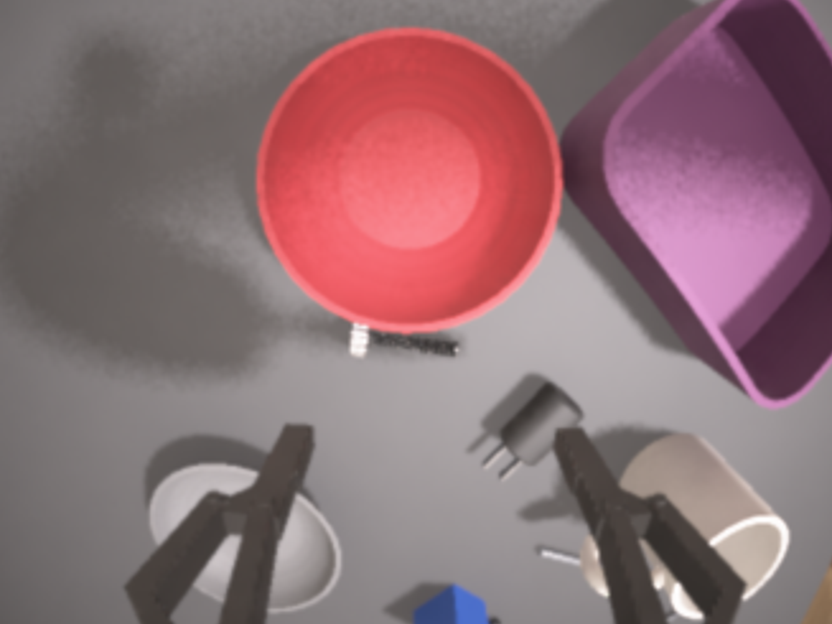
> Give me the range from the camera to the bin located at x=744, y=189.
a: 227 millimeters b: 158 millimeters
a
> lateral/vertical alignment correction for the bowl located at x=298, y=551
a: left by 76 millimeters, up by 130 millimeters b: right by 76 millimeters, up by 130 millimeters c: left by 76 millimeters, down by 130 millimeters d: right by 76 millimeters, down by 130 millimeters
c
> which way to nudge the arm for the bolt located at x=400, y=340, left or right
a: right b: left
b
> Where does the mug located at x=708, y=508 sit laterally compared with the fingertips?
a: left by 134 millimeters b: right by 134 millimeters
b
